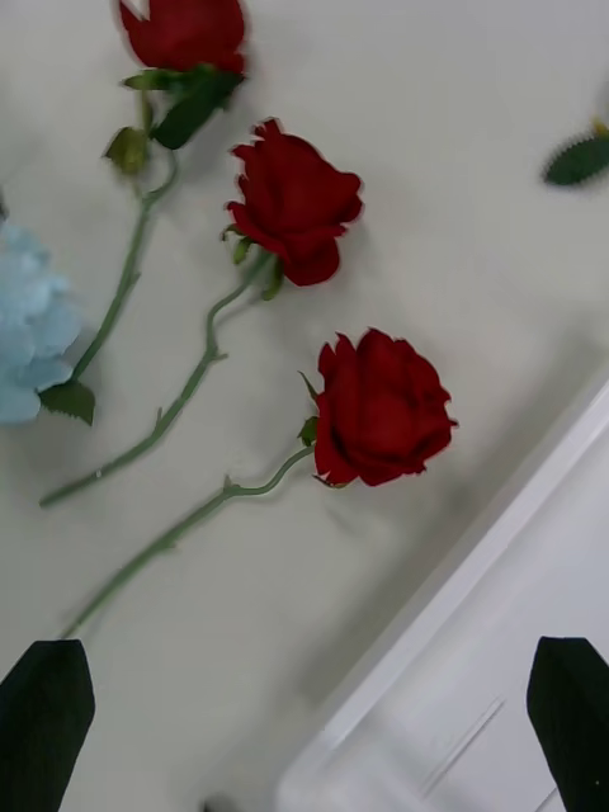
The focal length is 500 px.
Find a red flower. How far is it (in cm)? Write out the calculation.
Position in the image: (291, 201)
Edge pixels: (260, 245), (322, 157)
Span in the image = √((322 - 260)² + (245 - 157)²) = 108 px
Physical span ≈ 6.4 cm
Distance from the camera = focal length · physical span / span in the image = 500 · 6.4 / 108 = 29.6 cm
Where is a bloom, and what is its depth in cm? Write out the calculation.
Position in the image: (170, 34)
Edge pixels: (128, 36), (244, 36)
Span in the image = 244 - 128 = 116 px
Physical span ≈ 7.5 cm
Distance from the camera = focal length · physical span / span in the image = 500 · 7.5 / 116 = 32.3 cm
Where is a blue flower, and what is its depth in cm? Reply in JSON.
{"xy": [38, 317], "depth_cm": 28.6}
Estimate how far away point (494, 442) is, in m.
0.30
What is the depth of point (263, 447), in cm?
32.6
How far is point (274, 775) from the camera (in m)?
0.30
